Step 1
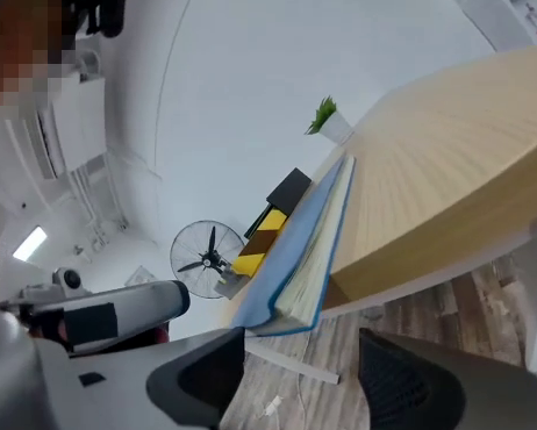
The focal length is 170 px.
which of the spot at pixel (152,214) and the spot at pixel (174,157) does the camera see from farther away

the spot at pixel (152,214)

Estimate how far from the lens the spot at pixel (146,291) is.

approximately 9 centimeters

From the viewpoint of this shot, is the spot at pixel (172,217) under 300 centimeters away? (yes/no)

yes

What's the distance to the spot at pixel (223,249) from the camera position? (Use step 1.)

approximately 166 centimeters

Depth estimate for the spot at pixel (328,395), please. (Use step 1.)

approximately 61 centimeters

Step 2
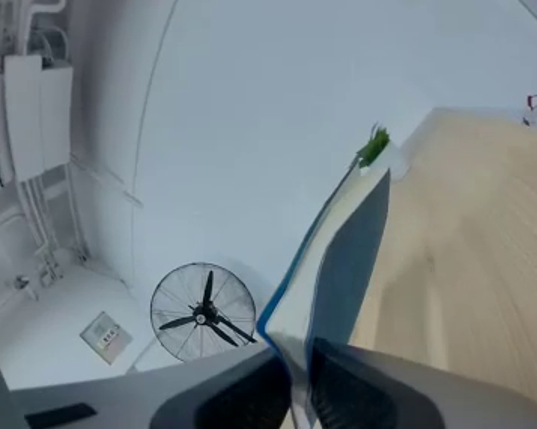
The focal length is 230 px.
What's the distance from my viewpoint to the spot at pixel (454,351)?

approximately 14 centimeters

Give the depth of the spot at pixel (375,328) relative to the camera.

approximately 27 centimeters

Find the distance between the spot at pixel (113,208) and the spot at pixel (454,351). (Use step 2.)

approximately 256 centimeters

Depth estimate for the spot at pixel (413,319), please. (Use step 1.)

approximately 52 centimeters

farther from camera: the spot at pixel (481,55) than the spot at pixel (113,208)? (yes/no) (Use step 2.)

no

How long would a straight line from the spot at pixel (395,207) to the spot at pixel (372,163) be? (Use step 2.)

approximately 16 centimeters

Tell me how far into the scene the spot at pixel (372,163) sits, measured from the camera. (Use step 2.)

approximately 60 centimeters

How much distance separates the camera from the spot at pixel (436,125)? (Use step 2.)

approximately 56 centimeters

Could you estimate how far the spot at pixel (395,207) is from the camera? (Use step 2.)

approximately 50 centimeters

